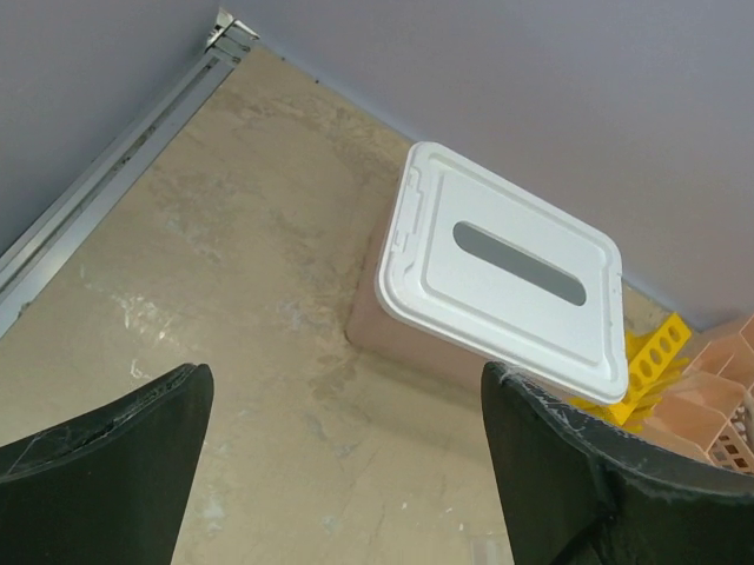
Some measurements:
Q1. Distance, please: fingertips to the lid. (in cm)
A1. 37.8

